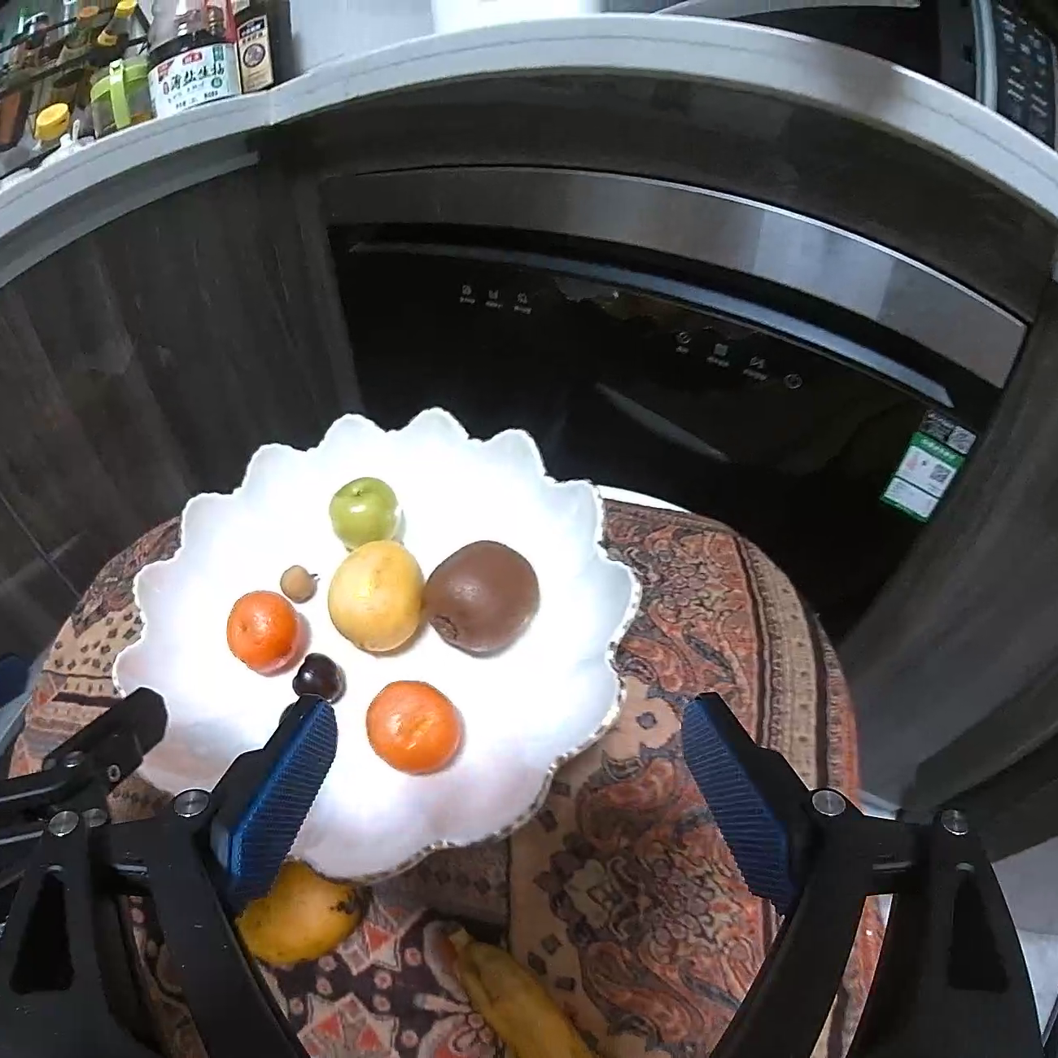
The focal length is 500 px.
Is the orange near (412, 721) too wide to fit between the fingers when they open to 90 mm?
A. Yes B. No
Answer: B
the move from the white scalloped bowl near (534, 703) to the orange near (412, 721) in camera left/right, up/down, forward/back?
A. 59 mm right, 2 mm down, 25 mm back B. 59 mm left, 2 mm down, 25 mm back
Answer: B
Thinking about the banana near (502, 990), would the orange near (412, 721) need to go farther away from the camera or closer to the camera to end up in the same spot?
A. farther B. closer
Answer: B
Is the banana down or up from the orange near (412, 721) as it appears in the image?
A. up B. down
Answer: B
